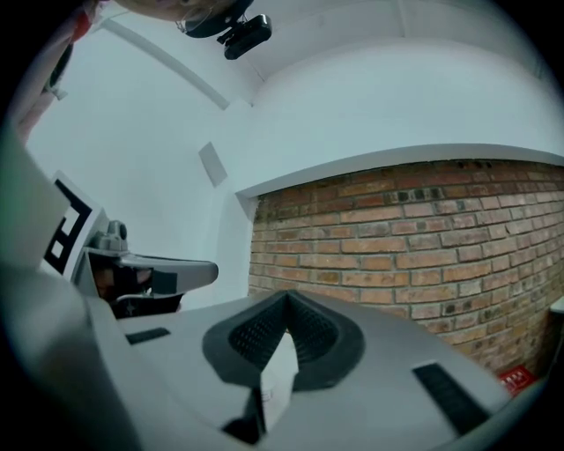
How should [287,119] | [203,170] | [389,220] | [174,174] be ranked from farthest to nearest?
[203,170], [287,119], [174,174], [389,220]

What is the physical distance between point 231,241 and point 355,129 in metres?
0.725

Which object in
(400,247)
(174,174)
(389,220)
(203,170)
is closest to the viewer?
(400,247)

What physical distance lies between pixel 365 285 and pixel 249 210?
671mm

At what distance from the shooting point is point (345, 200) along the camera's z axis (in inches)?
20.14

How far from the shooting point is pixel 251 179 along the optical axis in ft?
2.040

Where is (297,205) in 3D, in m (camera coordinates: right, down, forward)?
(0.062, -0.095, 0.632)

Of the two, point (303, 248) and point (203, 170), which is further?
point (203, 170)

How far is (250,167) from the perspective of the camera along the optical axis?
2.131 feet

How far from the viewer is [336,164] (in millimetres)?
435

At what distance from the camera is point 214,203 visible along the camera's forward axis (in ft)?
2.221

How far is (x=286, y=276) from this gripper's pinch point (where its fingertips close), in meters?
0.490

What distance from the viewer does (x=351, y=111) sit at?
1.356 feet

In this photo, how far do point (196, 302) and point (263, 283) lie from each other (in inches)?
14.66

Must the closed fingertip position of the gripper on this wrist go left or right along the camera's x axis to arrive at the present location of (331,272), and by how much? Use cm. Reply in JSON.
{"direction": "right", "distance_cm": 18.5}

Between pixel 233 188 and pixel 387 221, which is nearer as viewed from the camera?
pixel 387 221

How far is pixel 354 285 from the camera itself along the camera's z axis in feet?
1.363

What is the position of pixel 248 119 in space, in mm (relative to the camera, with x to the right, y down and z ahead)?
(-266, -792, 821)

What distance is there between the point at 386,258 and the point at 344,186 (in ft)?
1.079

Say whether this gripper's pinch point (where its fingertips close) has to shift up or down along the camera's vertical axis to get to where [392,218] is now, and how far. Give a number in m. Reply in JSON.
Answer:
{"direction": "up", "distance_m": 0.076}

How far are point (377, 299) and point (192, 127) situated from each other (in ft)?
4.124

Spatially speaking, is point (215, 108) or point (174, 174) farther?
point (215, 108)

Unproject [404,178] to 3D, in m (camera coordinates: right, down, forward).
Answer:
(0.466, -0.182, 0.395)

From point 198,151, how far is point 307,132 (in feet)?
2.041

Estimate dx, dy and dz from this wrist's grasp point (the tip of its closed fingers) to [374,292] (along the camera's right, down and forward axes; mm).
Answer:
(314, 173, 267)

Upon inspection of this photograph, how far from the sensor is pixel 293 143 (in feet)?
1.743

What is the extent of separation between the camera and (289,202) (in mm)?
662
